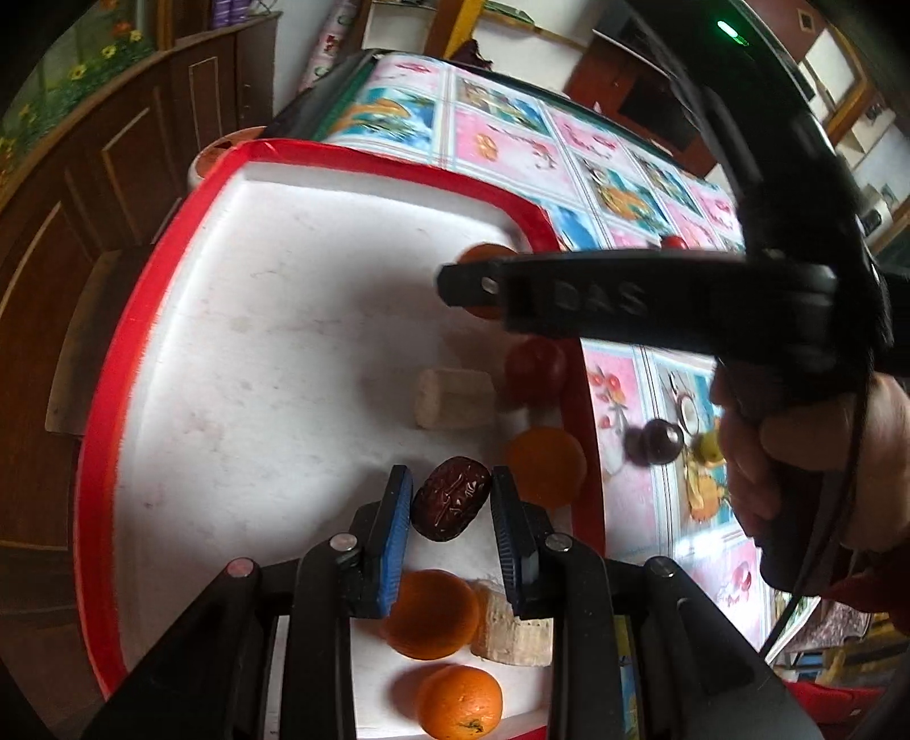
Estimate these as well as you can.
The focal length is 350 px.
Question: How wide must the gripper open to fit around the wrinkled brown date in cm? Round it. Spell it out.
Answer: two centimetres

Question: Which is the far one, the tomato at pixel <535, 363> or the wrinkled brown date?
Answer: the tomato

